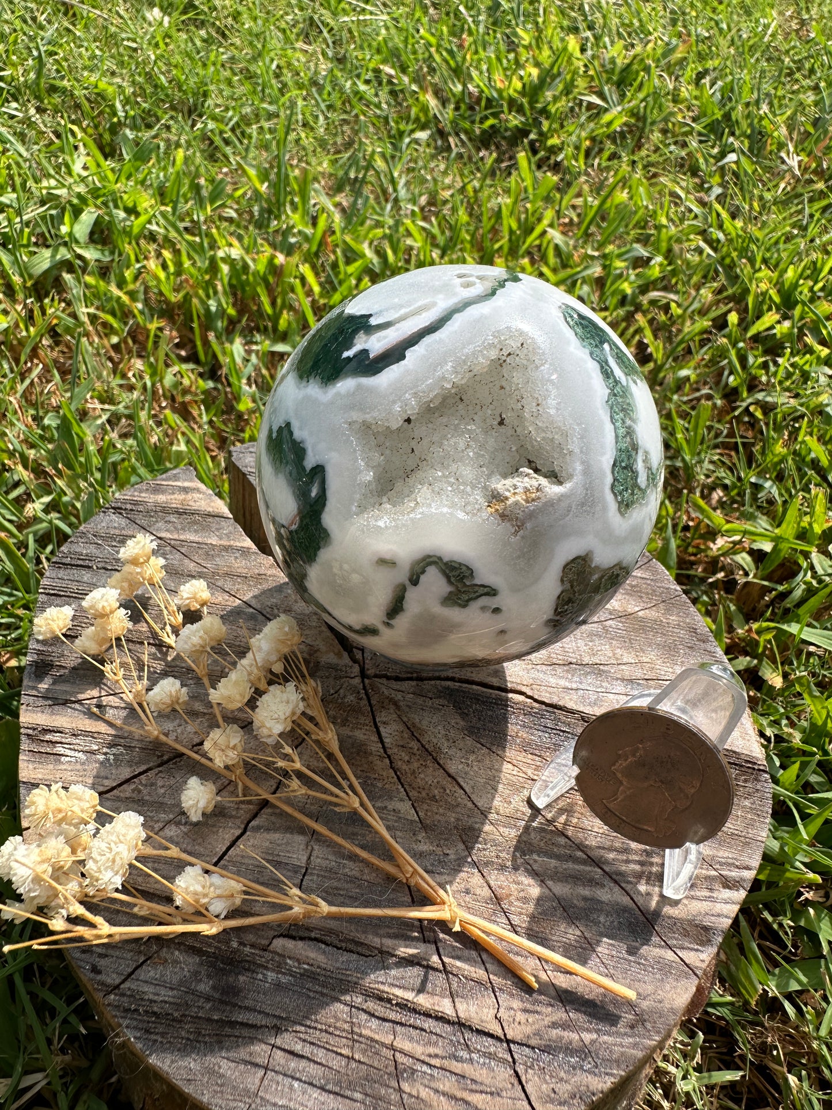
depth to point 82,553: 291 mm
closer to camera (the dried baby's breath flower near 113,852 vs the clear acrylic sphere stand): the dried baby's breath flower
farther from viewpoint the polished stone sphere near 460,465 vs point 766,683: point 766,683
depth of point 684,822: 239 mm
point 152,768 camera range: 255 mm
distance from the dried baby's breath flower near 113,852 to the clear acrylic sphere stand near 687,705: 100 mm
